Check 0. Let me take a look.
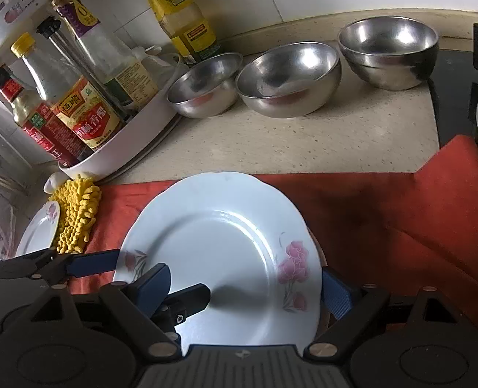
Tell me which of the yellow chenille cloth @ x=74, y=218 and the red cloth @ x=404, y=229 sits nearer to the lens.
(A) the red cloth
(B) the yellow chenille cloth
(A)
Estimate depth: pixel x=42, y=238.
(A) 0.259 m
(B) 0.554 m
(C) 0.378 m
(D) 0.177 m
(C)
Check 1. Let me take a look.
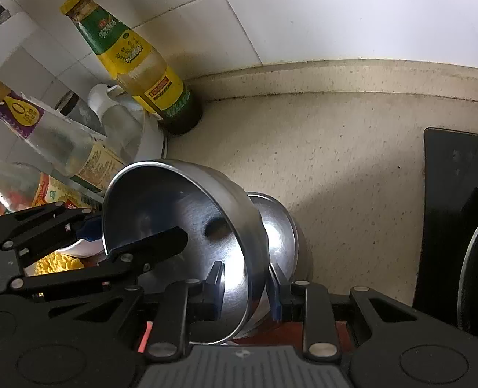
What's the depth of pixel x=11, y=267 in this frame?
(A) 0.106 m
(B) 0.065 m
(A)
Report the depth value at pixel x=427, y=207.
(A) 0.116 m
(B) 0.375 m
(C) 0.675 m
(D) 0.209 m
(D)
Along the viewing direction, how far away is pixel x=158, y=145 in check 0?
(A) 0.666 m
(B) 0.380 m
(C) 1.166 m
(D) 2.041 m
(B)
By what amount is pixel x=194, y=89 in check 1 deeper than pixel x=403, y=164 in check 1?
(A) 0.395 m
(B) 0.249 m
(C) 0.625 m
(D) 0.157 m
(D)
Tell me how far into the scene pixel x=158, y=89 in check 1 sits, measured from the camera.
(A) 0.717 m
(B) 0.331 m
(B)
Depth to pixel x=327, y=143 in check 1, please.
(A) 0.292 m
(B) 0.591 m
(A)
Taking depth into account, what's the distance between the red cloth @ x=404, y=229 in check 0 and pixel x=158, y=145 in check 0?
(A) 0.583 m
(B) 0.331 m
(B)
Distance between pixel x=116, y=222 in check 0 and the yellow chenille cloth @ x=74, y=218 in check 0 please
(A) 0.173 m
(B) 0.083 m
(B)
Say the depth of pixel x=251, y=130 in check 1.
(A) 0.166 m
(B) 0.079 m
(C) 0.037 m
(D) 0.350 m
(D)
